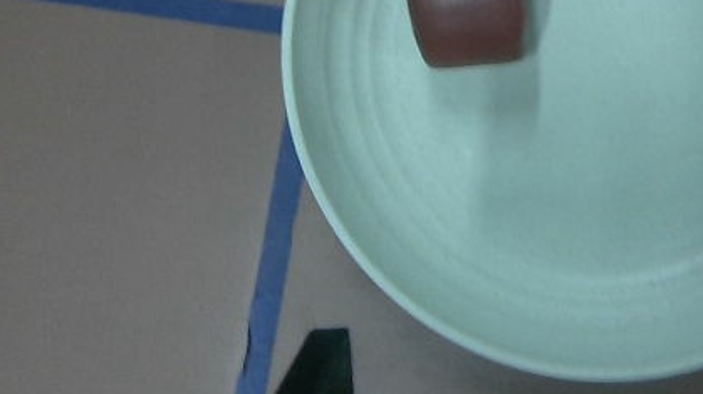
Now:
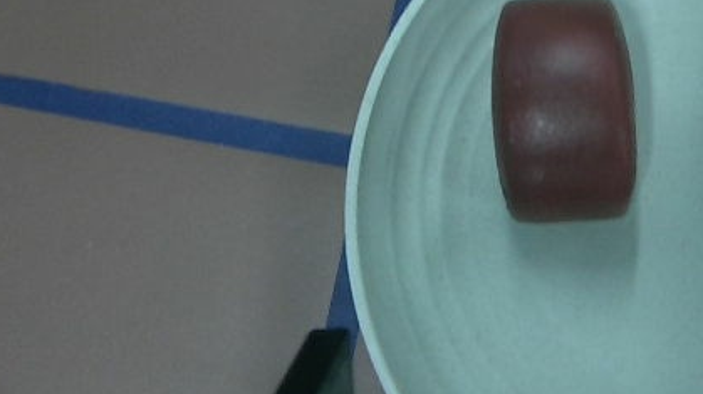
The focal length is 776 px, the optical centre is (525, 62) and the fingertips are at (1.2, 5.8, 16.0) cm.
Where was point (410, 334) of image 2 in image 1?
[344, 169]
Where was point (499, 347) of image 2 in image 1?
[422, 179]
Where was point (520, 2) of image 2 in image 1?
out of view
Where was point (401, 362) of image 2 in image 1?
[337, 190]
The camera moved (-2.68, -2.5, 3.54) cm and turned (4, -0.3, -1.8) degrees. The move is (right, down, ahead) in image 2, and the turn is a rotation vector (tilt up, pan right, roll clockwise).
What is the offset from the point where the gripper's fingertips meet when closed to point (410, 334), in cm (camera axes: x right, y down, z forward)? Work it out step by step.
In image 1: (344, 169)
Lens distortion: small
Without the rotation = (344, 169) rotated by (-4, 0.3, 1.8) degrees = (342, 219)
Disparity in y = 219 - 334 = -115 px
Pixels from centre = 219 - 62 = 157 px
Depth = (focal length * move down - pixels from centre * move ahead) / disparity = (776 * (-2.5) - 157 * 3.54) / (-115) = (-1940 - 555.78) / (-115) = -2495.78 / (-115) = 21.7 cm
Right of the camera = (x - centre x) * depth / focal length = (410 - 525) * 21.7 / 776 = -3.2 cm
Down from the camera = (y - centre y) * depth / focal length = (334 - 62) * 21.7 / 776 = 7.6 cm
From the fingertips = (right, down, depth) - fingertips = (-3.2, 7.6, 21.7) - (1.2, 5.8, 16.0) = (-4.4, 1.8, 5.7) cm
Would the fingertips close on that exact spot? no
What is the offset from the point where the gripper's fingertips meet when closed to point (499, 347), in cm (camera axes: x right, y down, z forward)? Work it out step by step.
In image 1: (422, 179)
Lens distortion: small
Without the rotation = (422, 179) rotated by (-4, 0.3, 1.8) degrees = (420, 232)
Disparity in y = 232 - 347 = -115 px
Pixels from centre = 232 - 62 = 170 px
Depth = (focal length * move down - pixels from centre * move ahead) / disparity = (776 * (-2.5) - 170 * 3.54) / (-115) = (-1940 - 601.8) / (-115) = -2541.8 / (-115) = 22.1 cm
Right of the camera = (x - centre x) * depth / focal length = (499 - 525) * 22.1 / 776 = -0.7 cm
Down from the camera = (y - centre y) * depth / focal length = (347 - 62) * 22.1 / 776 = 8.1 cm
From the fingertips = (right, down, depth) - fingertips = (-0.7, 8.1, 22.1) - (1.2, 5.8, 16.0) = (-1.9, 2.3, 6.1) cm
Would the fingertips close on that exact spot? no
